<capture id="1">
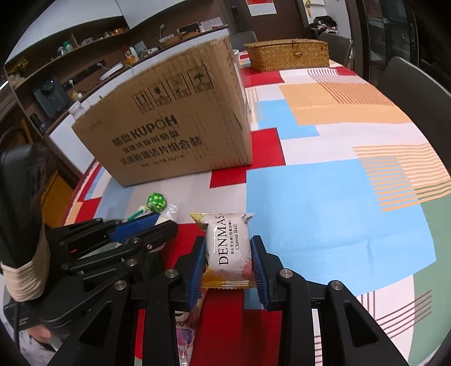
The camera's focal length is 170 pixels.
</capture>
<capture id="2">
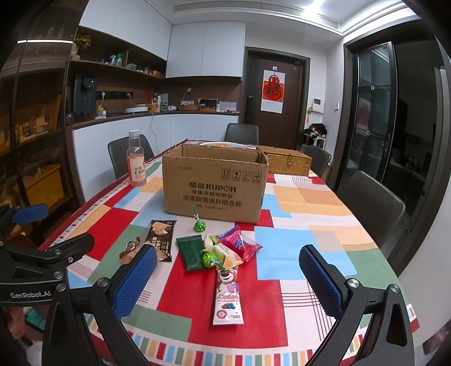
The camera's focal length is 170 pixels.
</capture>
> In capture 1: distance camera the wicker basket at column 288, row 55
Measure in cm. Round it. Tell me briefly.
Estimated at 37cm.
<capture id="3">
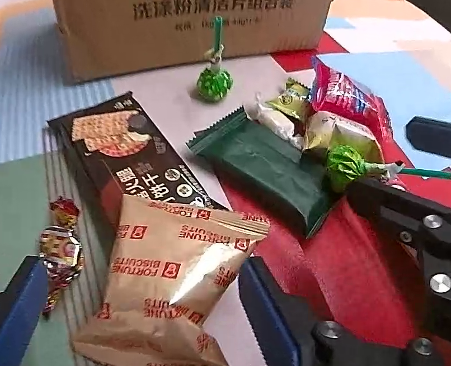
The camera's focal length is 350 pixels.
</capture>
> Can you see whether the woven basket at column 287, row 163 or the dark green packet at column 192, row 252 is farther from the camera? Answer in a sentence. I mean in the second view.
The woven basket is farther.
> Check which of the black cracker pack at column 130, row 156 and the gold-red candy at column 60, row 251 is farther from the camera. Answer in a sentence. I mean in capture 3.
The black cracker pack lies farther out.
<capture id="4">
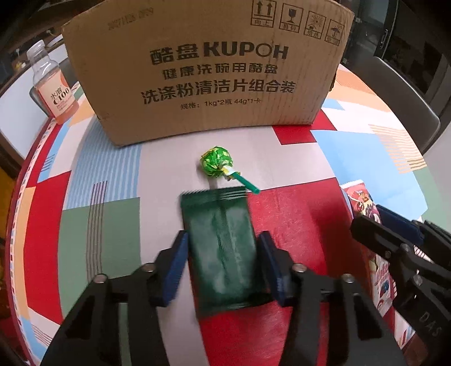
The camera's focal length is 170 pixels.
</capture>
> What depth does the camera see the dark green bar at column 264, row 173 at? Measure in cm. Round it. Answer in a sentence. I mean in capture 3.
The depth is 20cm.
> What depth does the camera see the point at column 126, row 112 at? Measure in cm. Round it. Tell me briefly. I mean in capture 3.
Maybe 21cm.
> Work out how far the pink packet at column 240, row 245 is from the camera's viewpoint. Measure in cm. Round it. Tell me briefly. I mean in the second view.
Depth: 31cm.
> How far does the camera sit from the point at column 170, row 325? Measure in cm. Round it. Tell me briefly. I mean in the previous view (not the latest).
Maybe 11cm.
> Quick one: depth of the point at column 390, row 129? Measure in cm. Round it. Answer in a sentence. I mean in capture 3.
It's 24cm away.
